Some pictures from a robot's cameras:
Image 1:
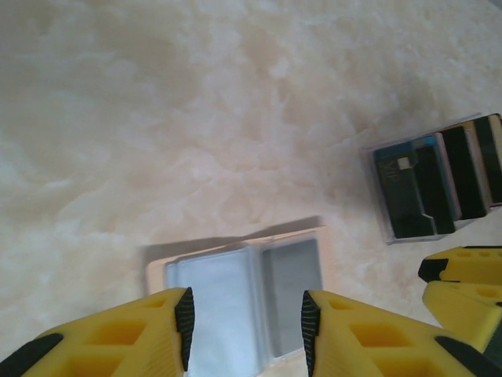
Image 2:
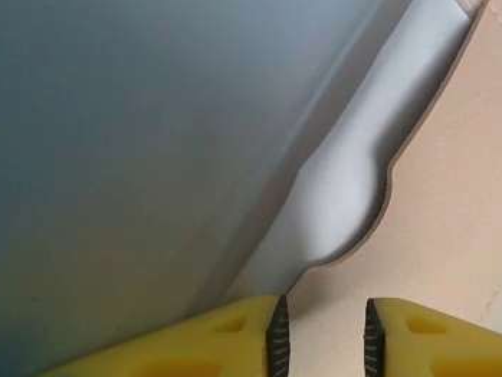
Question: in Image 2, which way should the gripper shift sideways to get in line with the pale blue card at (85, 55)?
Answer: Left.

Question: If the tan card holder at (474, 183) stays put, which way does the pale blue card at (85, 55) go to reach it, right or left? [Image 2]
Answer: Right.

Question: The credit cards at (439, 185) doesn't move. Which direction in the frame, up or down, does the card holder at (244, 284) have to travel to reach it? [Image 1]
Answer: Up.

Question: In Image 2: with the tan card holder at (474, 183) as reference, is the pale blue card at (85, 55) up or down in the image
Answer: Up.

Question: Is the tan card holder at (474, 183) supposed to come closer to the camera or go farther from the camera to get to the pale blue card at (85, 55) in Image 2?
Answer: Closer.

